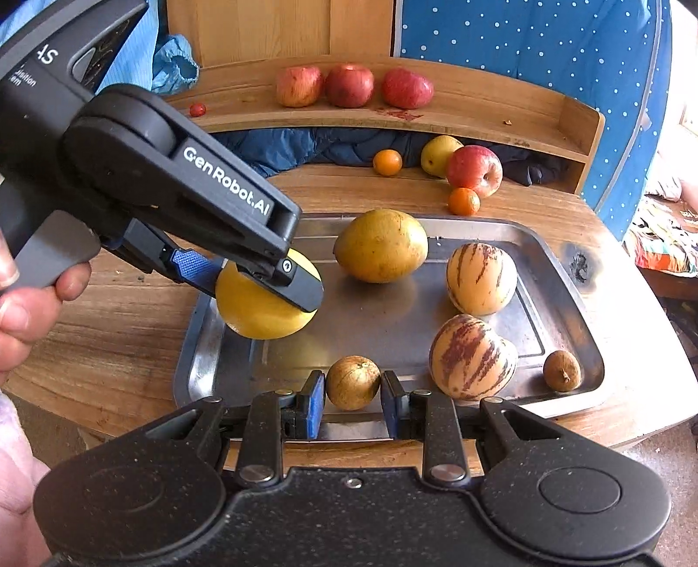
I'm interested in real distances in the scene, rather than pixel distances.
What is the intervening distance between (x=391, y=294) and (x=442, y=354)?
8.8 centimetres

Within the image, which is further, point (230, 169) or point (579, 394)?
point (579, 394)

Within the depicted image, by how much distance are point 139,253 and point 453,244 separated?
10.12 inches

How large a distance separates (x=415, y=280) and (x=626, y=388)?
20.4cm

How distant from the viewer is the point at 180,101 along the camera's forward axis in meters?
0.40

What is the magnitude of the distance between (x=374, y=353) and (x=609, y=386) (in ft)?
0.58

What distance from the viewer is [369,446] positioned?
0.17 meters

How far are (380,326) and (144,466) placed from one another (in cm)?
18.9

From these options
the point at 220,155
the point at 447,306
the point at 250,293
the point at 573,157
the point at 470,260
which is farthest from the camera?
the point at 573,157

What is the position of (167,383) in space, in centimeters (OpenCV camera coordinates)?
(-12.4, 5.5, 18.9)

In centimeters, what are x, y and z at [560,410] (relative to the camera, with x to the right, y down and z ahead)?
(13.0, 6.8, 16.5)

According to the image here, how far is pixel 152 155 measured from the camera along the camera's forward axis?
0.07 metres

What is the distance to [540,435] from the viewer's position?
0.07 metres

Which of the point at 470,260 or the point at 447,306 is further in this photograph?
the point at 447,306

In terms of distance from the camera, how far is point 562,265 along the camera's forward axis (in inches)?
11.03

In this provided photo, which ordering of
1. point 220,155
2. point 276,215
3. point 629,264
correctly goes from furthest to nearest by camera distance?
point 629,264 > point 276,215 > point 220,155

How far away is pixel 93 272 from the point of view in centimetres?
25.6

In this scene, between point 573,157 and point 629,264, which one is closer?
point 629,264

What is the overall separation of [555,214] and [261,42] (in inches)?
18.99

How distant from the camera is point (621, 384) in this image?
0.619 ft

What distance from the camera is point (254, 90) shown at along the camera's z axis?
400 mm

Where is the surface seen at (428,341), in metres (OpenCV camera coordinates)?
(0.052, 0.028, 0.220)

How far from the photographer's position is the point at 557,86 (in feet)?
1.20
